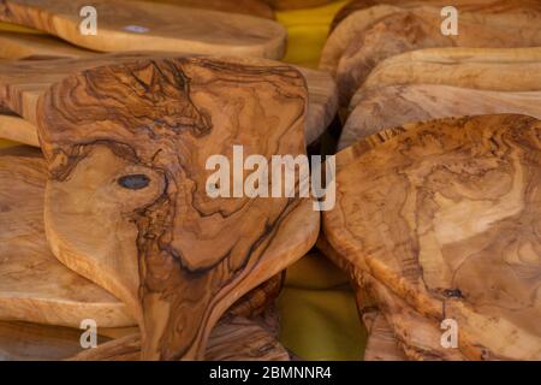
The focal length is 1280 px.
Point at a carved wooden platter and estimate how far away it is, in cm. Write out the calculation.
Pixel: (165, 185)
Endpoints: (162, 60), (184, 356)
Size in pixels = √((184 - 162)² + (356 - 60)²) = 297 px
True size ≈ 22.0 cm
Distance from the camera = focal length × true size / size in pixels = 1280 × 22.0 / 297 = 94.8 cm
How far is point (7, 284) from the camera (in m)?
0.886
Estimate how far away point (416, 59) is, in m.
1.104
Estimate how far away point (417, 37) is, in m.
1.181
